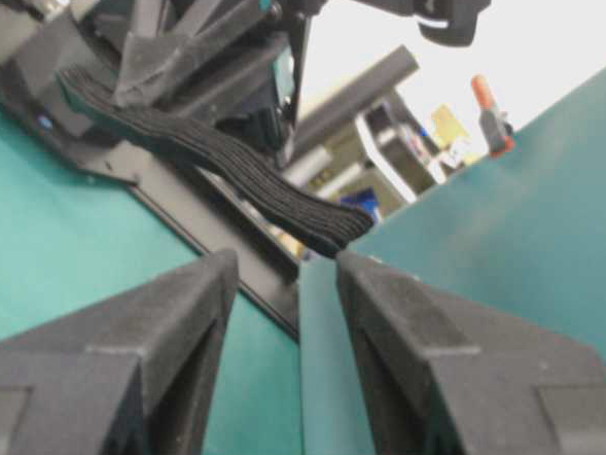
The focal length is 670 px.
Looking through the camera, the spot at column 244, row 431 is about 627 millimetres away.
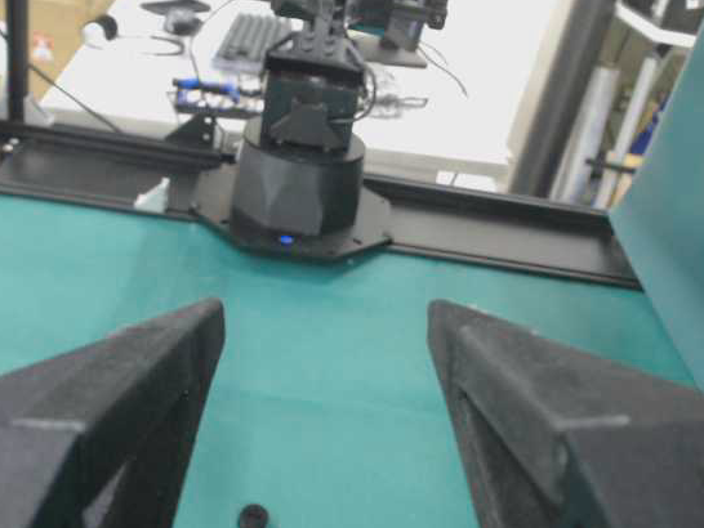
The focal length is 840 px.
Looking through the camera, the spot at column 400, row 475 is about 593 millimetres away.
